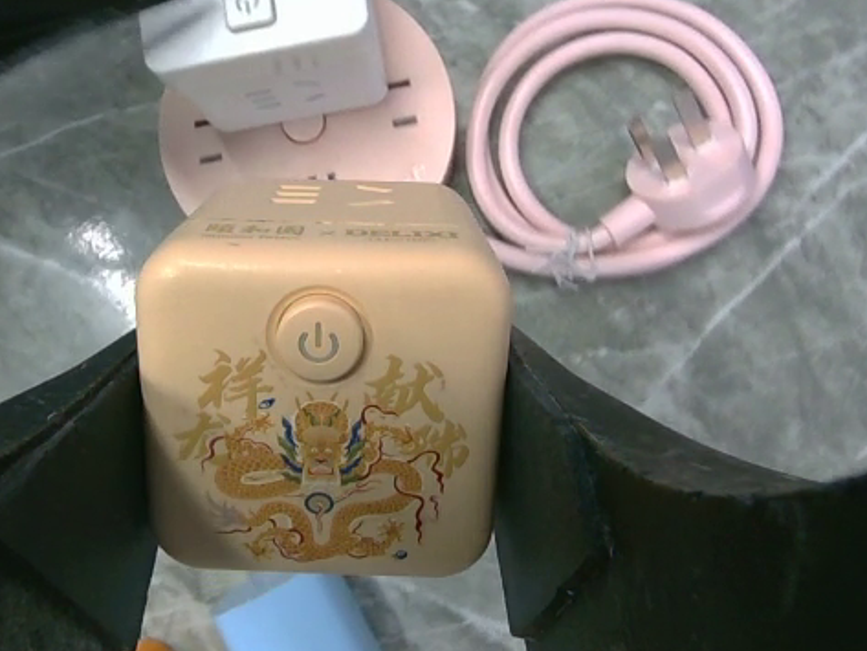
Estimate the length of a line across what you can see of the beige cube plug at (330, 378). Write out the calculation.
Actual size ≈ 5.4 cm
Opposite edges: (142, 378), (503, 378)
Size in the image = 503 − 142 = 361 px
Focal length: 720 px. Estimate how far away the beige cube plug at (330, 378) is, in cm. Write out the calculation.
Distance = focal length × actual size / size in the image = 720 × 5.4 / 361 = 10.8 cm
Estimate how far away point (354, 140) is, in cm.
23.9
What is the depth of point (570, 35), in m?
0.254
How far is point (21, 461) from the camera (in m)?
0.078
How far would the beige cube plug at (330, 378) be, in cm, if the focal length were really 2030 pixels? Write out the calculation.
Distance = focal length × actual size / size in the image = 2030 × 5.4 / 361 = 30.4 cm
